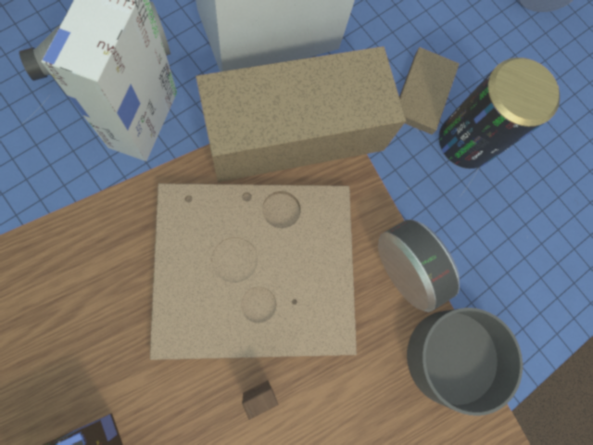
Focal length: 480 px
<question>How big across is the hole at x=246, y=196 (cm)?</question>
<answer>1.0</answer>
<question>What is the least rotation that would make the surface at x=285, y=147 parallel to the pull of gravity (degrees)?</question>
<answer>0</answer>
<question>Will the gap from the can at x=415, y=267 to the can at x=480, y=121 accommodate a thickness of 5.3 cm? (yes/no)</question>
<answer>Yes.</answer>
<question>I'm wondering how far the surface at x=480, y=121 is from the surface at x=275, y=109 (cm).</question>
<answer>19.0</answer>
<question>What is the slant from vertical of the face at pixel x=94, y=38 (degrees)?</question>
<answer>90</answer>
